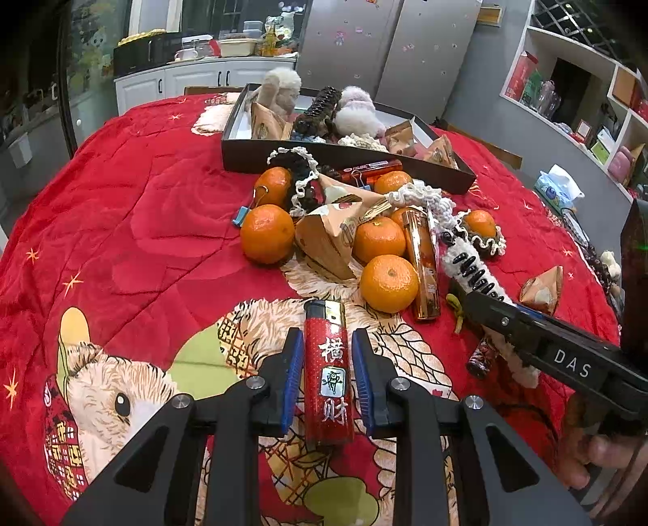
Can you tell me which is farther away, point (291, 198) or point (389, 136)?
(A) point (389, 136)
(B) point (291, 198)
A

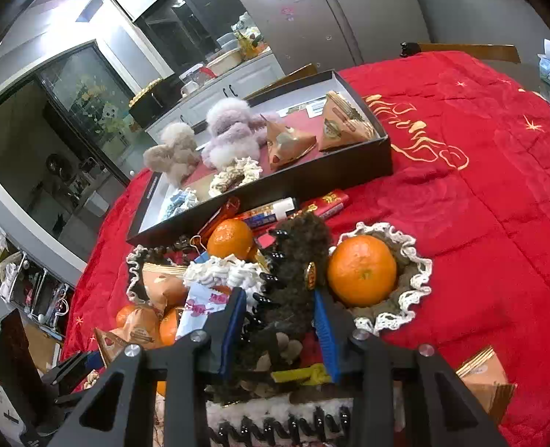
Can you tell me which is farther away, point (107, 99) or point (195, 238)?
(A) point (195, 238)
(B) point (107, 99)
B

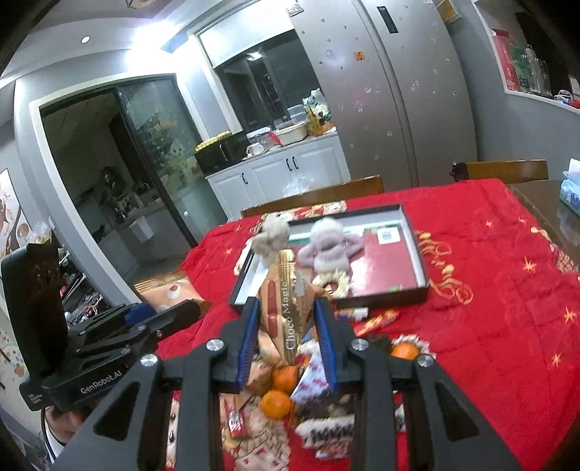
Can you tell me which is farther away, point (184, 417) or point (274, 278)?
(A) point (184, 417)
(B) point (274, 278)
B

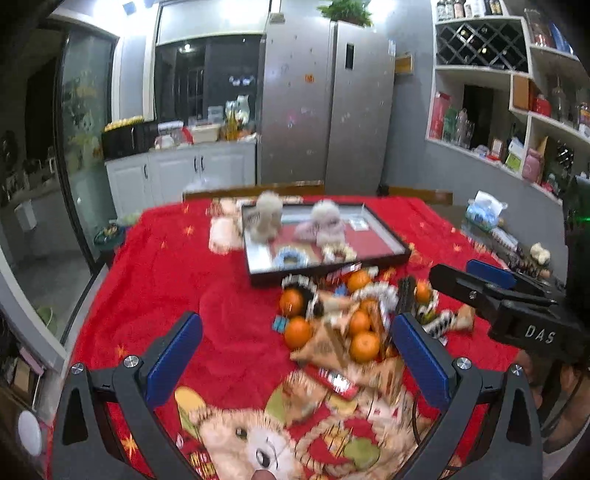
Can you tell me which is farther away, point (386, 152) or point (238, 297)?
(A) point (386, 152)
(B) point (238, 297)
A

